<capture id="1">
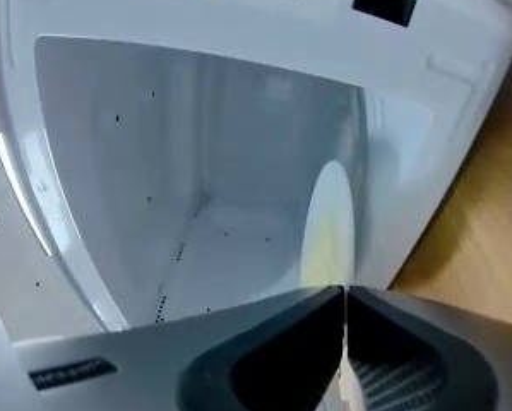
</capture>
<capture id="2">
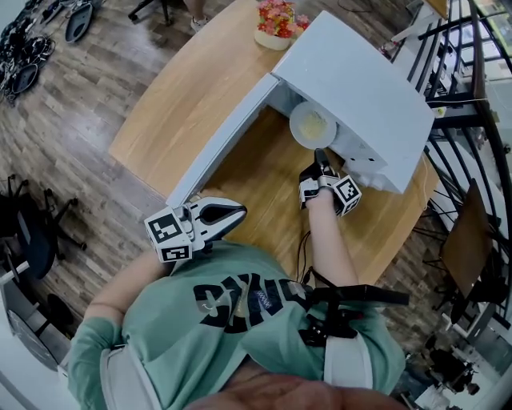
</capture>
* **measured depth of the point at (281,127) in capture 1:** 0.370 metres
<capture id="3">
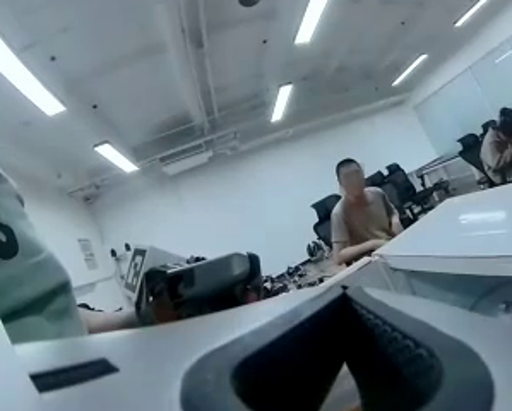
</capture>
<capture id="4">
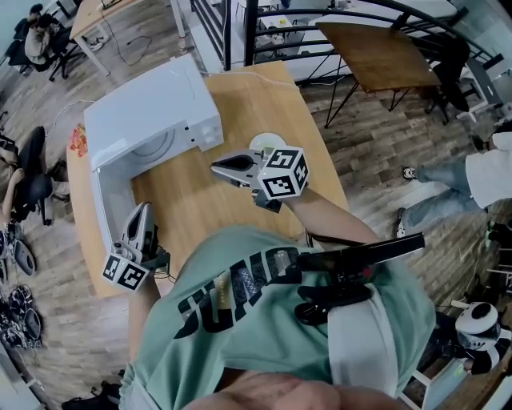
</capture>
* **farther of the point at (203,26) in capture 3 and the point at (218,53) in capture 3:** the point at (218,53) in capture 3
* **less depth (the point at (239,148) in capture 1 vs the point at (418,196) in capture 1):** the point at (418,196) in capture 1
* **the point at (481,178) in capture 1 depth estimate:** 0.104 metres
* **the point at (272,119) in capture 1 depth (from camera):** 0.366 metres
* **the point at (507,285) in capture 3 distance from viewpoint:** 0.366 metres
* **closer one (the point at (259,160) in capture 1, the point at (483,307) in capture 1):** the point at (483,307) in capture 1
